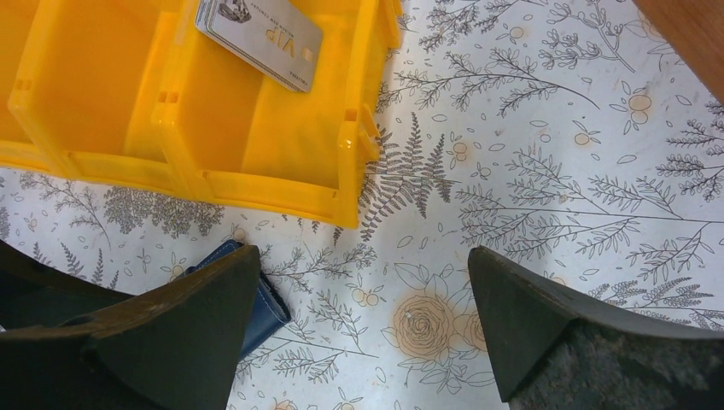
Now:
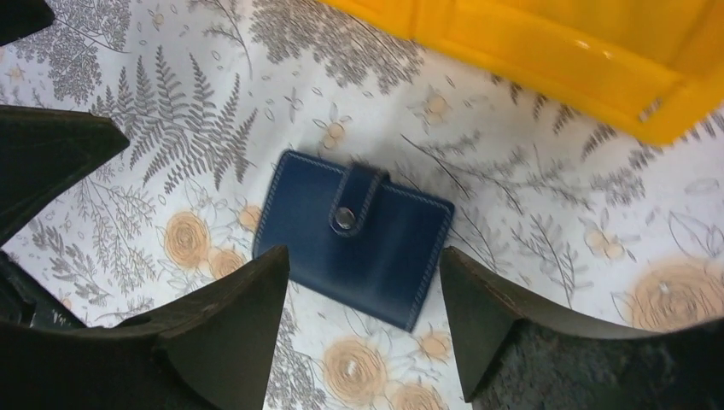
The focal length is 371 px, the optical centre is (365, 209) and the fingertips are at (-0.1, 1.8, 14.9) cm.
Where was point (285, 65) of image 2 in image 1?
[134, 233]
